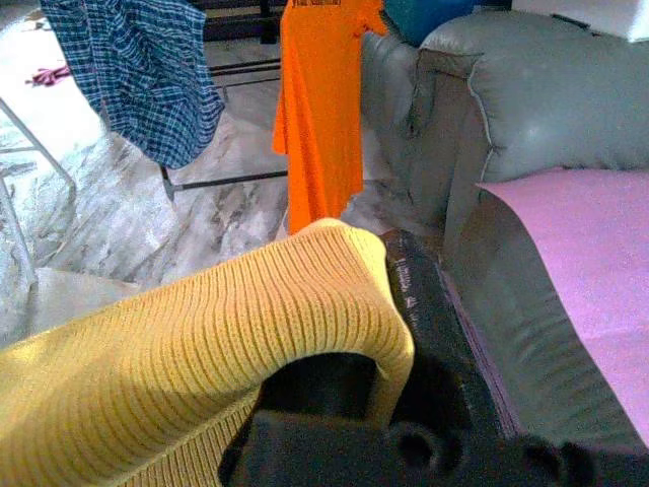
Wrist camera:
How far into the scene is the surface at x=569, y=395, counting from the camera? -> around 50.6 centimetres
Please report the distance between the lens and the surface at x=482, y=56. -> around 66.2 centimetres
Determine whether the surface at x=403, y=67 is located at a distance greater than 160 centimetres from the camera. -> nope
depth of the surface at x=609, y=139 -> around 58.5 centimetres
